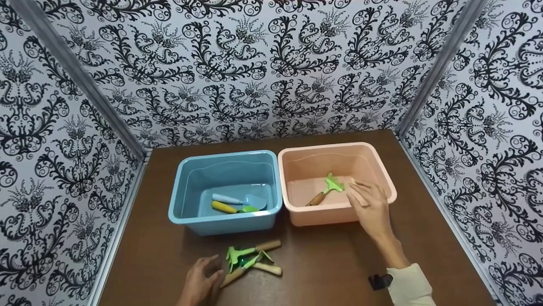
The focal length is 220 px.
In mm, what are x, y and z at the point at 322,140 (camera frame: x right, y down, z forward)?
(238, -47, 1010)

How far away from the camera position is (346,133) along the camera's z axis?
3.368ft

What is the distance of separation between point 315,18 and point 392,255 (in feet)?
2.012

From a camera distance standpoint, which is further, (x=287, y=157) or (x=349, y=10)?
(x=287, y=157)

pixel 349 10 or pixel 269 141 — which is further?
pixel 269 141

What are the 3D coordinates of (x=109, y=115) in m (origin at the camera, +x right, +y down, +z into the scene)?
(-0.599, -0.132, 0.828)

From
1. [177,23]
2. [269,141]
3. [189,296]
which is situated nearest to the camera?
[189,296]

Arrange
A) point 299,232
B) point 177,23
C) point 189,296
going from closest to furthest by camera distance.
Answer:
point 189,296 → point 177,23 → point 299,232

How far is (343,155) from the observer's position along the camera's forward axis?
79.3 cm

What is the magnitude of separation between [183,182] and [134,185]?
379mm

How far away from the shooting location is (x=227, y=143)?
1010mm

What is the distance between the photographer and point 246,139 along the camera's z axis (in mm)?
1012

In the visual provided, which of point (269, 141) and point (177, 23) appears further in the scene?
point (269, 141)

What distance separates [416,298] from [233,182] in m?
0.606

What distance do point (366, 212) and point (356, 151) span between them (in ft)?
1.027

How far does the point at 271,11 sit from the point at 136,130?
718 millimetres

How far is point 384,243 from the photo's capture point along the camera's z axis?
472 millimetres

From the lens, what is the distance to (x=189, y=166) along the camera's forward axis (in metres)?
0.730

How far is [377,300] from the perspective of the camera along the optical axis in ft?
1.943

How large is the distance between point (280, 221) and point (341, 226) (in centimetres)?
20.0

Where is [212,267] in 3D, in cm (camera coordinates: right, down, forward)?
(-17.4, 34.8, 66.1)

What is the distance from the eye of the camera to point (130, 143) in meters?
0.946

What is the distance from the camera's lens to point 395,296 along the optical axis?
0.434m
